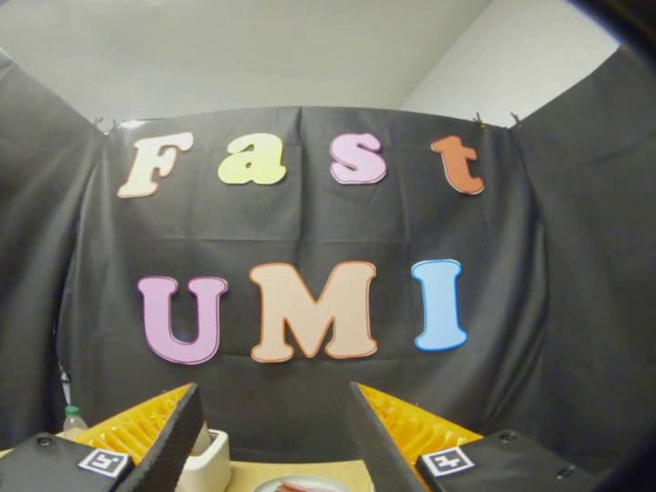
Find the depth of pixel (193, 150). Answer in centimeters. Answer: about 101.9 cm
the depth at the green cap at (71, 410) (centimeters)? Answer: about 33.0 cm
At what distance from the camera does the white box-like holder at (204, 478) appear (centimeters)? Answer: about 32.8 cm
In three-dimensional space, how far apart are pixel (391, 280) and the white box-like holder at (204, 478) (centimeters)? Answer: about 73.9 cm
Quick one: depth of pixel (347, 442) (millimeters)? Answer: about 682 mm
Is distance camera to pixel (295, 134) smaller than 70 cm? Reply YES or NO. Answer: NO
